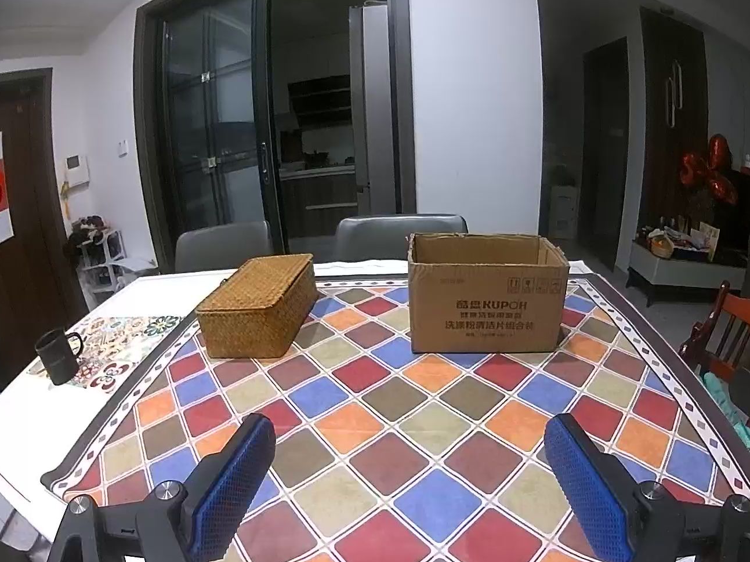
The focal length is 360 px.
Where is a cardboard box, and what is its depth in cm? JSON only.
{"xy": [485, 295], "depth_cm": 49.4}
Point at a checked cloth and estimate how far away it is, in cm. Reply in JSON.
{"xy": [413, 435], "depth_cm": 40.7}
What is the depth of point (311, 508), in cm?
31.5
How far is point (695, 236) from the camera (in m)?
2.032
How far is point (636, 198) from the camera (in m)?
2.250
